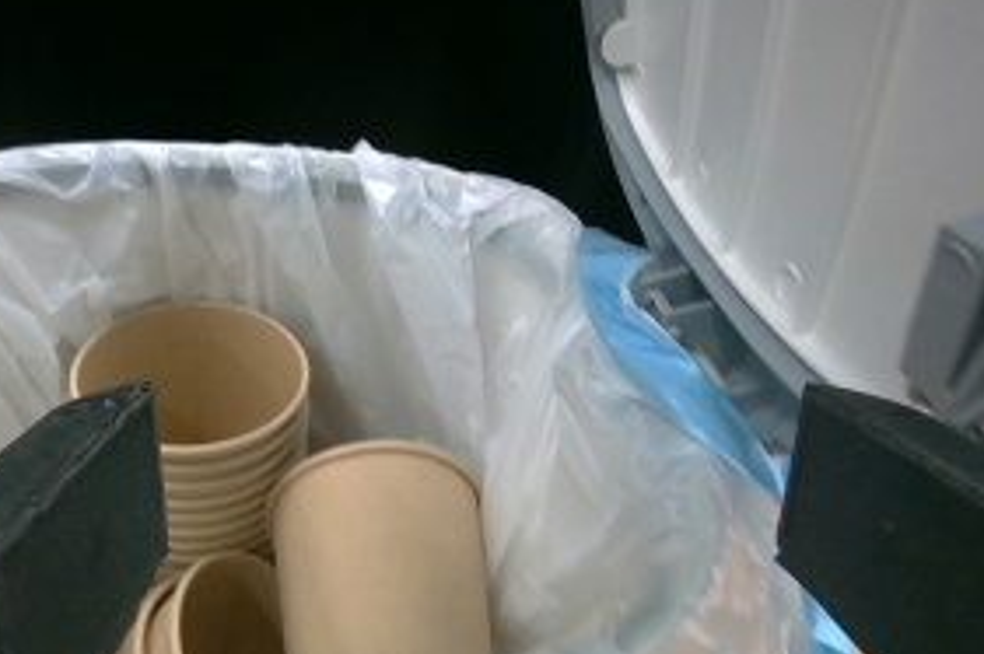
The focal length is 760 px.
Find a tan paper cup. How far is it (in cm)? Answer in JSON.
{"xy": [376, 519], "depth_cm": 22.0}
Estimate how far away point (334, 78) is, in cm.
140.3
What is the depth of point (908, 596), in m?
0.07
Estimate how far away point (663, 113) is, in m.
0.20
